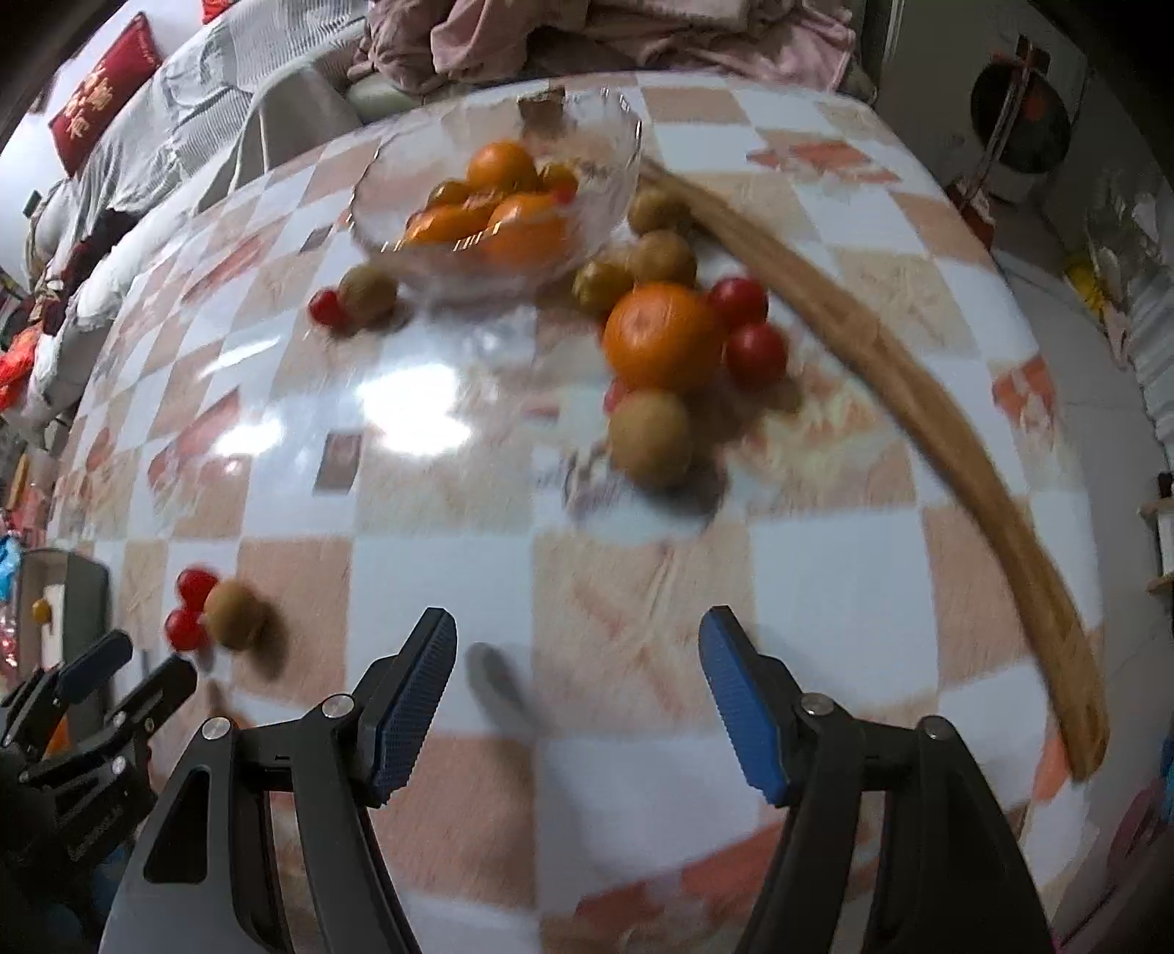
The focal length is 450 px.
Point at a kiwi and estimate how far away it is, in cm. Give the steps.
Pixel: (650, 438)
Endpoints: (651, 390), (651, 492)
Size in the image = 492 − 390 = 102 px
Actual size ≈ 2.9 cm
Distance from the camera = focal length × actual size / size in the image = 450 × 2.9 / 102 = 12.8 cm
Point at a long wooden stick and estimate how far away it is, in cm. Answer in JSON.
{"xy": [916, 434], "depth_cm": 12.2}
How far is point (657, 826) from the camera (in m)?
0.105
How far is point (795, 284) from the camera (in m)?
0.143
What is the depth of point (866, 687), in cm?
10.8
